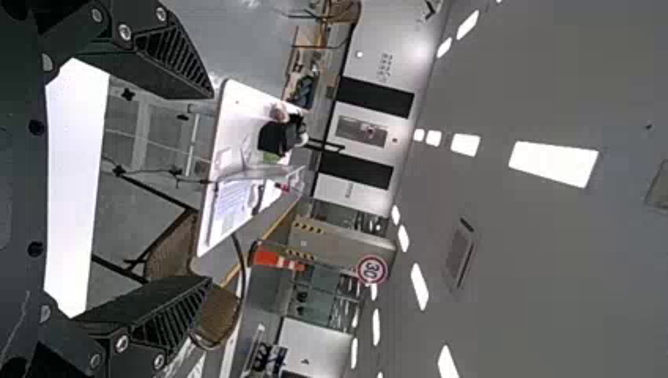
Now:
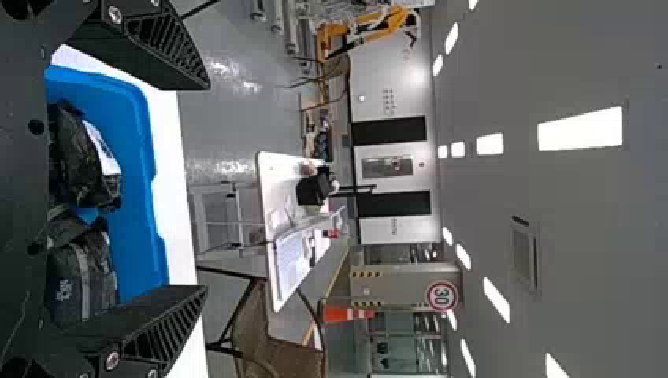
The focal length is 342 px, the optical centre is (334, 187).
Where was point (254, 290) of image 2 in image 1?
[185, 221]
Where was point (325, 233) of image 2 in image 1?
[277, 185]
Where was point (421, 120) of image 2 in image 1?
[409, 97]
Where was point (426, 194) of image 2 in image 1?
[389, 170]
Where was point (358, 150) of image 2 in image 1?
[339, 106]
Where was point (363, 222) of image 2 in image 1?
[321, 178]
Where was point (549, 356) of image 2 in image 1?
[445, 349]
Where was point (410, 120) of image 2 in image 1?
[399, 93]
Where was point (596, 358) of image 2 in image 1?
[484, 361]
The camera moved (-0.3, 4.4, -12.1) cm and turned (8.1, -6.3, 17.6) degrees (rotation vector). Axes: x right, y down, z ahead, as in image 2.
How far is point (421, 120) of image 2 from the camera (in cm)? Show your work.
Same point in image 1: (409, 97)
Lens distortion: small
With the camera's turn undone = (409, 97) rotated by (-8.1, 6.3, -17.6) degrees = (422, 121)
Parallax in x = 422 − 421 = 1 px, too small to triangulate
Depth ≈ 732.6 cm
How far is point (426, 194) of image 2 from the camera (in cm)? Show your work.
Same point in image 1: (389, 170)
Lens distortion: small
With the camera's turn undone = (389, 170) rotated by (-8.1, 6.3, -17.6) degrees = (427, 196)
Parallax in y = 196 − 194 = 2 px, too small to triangulate
Depth ≈ 740.3 cm
